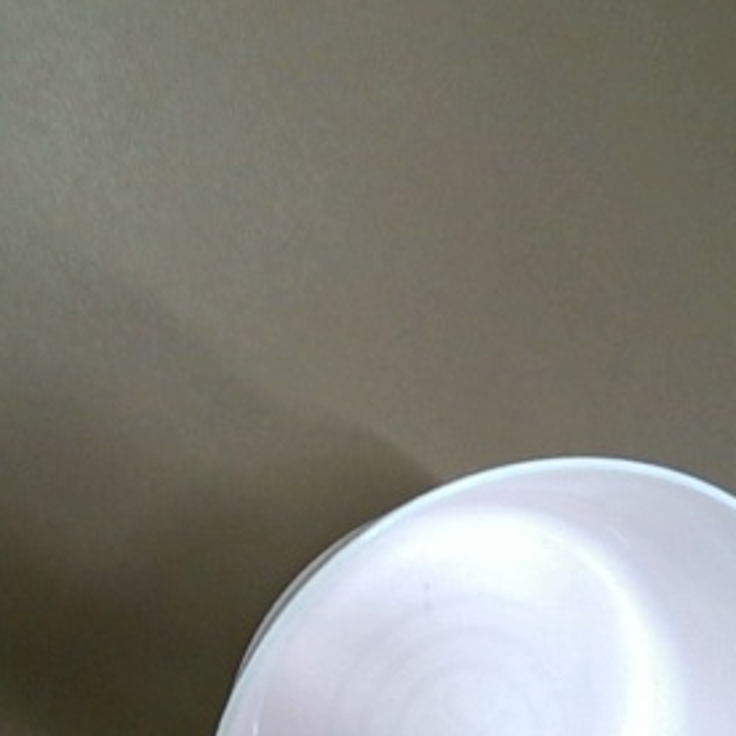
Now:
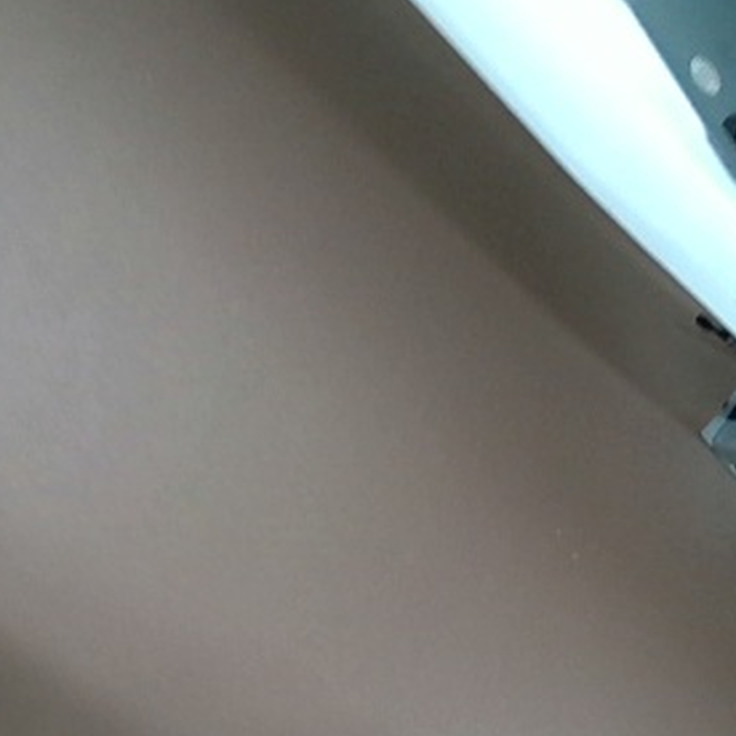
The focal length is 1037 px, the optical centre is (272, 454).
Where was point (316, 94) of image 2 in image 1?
out of view
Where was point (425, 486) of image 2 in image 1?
out of view
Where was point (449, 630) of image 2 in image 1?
out of view
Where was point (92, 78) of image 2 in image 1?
out of view
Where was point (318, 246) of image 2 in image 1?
out of view
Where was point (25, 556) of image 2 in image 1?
out of view
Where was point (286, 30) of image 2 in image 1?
out of view
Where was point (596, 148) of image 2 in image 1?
out of view
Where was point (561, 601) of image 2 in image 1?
out of view
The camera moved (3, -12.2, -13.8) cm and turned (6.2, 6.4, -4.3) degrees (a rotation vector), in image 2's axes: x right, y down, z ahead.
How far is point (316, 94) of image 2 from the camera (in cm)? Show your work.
In image 1: out of view, so can't triangulate
Estimated depth ≈ 40.3 cm
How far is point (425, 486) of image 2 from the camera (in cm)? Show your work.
In image 1: out of view, so can't triangulate
Estimated depth ≈ 42.5 cm
